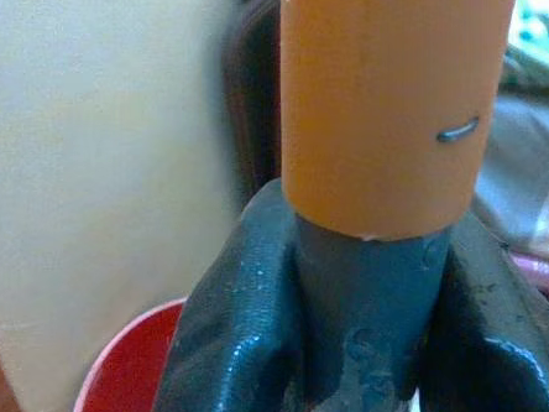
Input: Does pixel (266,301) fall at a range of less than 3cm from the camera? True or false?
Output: false
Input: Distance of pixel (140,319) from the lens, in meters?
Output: 0.678m
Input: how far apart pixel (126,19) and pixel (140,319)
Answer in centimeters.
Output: 37.5cm
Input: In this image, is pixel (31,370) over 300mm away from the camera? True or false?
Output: true
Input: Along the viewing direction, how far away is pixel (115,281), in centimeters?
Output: 67.0cm
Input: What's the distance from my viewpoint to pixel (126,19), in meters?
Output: 0.551m
